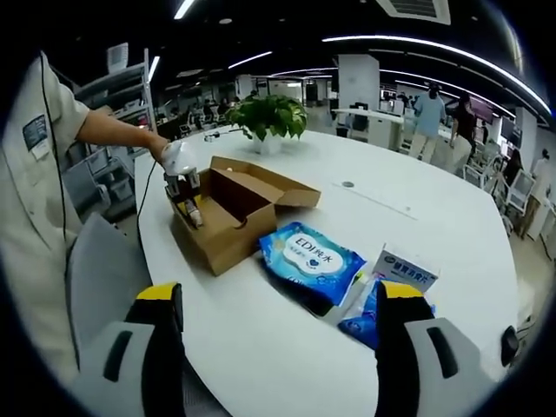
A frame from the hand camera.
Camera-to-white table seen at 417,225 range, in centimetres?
37.7 centimetres
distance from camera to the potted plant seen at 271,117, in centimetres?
72.4 centimetres
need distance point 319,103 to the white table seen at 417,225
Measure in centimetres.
598.5 centimetres
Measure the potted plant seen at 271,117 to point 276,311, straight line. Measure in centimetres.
72.0 centimetres
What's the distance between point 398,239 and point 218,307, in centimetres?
39.4 centimetres
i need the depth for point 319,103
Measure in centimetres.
522.9 centimetres
